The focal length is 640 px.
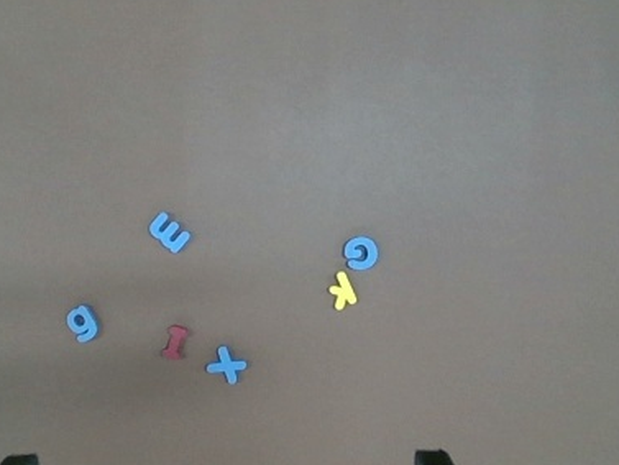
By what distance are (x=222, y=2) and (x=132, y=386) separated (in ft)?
1.249

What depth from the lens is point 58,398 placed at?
0.605 metres

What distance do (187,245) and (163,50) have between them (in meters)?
0.188

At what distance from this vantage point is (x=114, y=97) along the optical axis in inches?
23.51

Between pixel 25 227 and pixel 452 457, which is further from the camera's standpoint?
pixel 452 457

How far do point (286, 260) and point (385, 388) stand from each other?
6.26 inches

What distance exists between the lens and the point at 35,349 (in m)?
0.601

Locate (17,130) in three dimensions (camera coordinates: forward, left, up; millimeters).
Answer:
(591, 281, 98)

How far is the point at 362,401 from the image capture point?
628 millimetres

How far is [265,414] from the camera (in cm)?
62.1

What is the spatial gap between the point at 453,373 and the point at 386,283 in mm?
112

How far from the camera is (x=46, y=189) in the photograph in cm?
59.6

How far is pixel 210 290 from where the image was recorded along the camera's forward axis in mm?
611

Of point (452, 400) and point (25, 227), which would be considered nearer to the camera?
point (25, 227)

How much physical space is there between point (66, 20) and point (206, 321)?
0.317 m

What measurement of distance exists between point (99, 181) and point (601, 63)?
0.499m

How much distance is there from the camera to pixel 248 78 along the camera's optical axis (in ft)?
1.987

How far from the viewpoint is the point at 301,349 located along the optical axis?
0.621 metres

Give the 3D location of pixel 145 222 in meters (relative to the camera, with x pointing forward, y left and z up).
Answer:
(0.604, 0.159, 0.010)

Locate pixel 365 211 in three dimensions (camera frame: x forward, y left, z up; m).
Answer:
(0.620, -0.053, 0.021)
